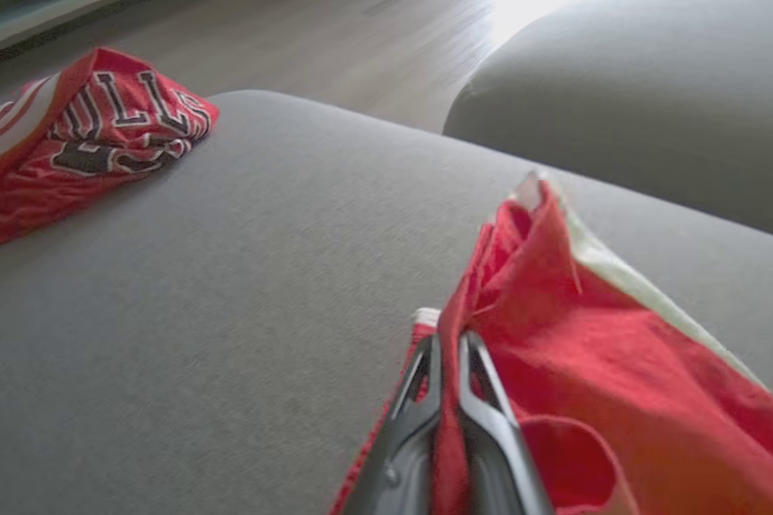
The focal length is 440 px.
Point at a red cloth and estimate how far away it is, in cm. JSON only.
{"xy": [693, 479], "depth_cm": 13.1}
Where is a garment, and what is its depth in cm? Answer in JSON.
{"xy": [105, 120], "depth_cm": 33.0}
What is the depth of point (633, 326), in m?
0.160
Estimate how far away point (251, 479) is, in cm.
18.4
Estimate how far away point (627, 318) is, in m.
0.163
